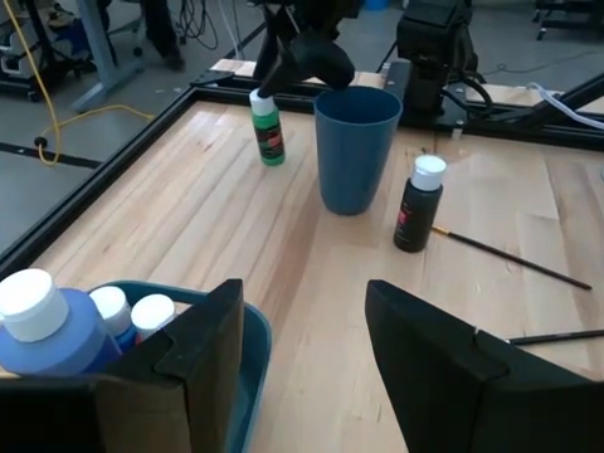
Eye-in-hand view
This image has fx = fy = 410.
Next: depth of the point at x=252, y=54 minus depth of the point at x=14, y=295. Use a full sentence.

The front-to-back separation from the point at x=14, y=295 back to the point at x=252, y=54 is 2.76 m.

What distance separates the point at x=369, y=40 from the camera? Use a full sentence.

The camera is separated from the point at x=369, y=40 by 3.26 m.

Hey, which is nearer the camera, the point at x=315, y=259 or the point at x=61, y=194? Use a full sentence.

Depth-wise, of the point at x=315, y=259 and the point at x=61, y=194, the nearer is the point at x=315, y=259.

